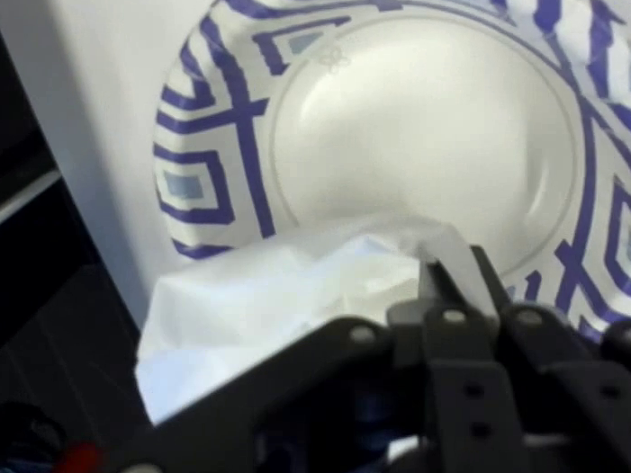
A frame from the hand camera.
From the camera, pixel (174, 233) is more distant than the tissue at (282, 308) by 5 cm.
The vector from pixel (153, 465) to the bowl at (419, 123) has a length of 14 cm.
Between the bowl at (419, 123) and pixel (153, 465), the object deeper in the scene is the bowl at (419, 123).
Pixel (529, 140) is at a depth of 20 cm.
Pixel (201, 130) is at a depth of 20 cm.
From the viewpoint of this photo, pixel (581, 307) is 19 cm away.
